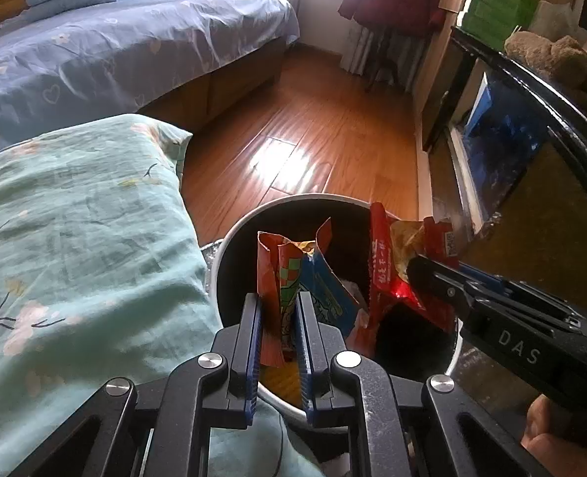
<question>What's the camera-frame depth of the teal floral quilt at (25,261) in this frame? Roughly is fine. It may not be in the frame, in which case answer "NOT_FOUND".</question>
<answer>150 millimeters</answer>
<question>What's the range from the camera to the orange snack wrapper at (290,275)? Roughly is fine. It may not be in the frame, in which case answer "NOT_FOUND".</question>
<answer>122 millimeters</answer>
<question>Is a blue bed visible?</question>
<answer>yes</answer>
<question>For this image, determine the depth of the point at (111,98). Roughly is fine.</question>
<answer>501 millimeters</answer>
